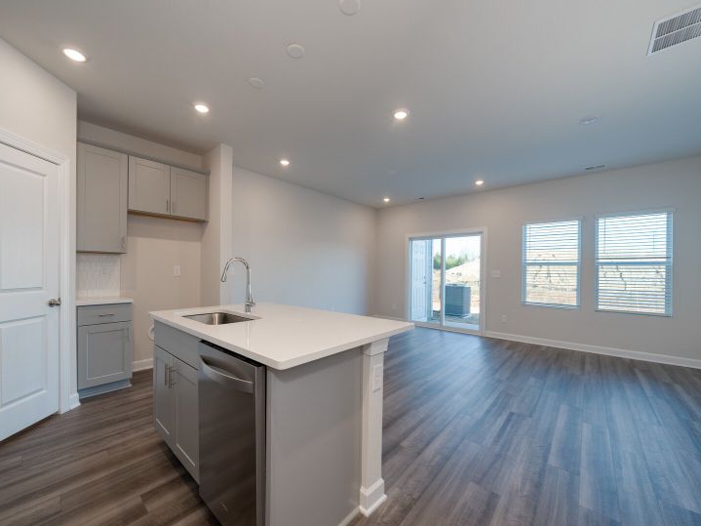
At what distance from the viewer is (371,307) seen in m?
7.23

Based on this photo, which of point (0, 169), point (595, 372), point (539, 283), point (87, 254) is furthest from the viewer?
point (539, 283)

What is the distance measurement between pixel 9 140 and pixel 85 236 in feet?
3.35

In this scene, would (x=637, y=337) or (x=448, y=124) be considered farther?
(x=637, y=337)

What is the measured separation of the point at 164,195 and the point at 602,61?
4323mm

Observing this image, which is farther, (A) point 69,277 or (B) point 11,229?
(A) point 69,277

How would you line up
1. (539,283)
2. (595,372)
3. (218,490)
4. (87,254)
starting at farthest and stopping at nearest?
(539,283) > (595,372) > (87,254) > (218,490)

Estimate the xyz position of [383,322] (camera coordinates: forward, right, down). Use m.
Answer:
(1.80, 0.20, 0.38)

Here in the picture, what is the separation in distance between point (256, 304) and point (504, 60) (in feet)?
9.28

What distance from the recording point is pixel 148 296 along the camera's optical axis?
3370 mm

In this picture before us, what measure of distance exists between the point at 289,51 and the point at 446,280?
17.4ft

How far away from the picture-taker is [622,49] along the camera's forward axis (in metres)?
2.15

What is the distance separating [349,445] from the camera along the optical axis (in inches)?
55.1

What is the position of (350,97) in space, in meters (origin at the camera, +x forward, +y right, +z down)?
(2.65, -0.01, -1.53)

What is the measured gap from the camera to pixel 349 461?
1.41m

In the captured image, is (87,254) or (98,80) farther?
(87,254)

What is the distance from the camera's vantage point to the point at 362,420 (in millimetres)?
1476

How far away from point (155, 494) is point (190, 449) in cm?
31

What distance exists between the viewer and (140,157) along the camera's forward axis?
3.11 metres

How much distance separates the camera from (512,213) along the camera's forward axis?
5511 millimetres

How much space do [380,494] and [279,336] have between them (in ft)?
3.56

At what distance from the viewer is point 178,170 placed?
3.44m

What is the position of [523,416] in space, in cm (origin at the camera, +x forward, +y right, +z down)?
(258, 153, 138)
